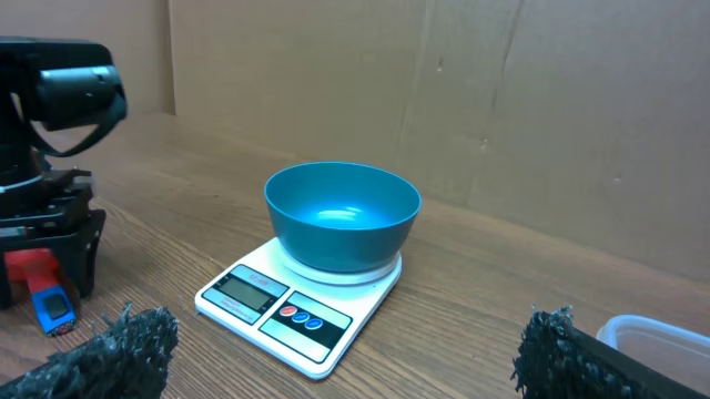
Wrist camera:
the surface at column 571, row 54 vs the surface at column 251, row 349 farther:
surface at column 571, row 54
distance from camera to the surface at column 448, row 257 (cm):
48.0
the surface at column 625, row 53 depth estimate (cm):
46.6
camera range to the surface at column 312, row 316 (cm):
33.0
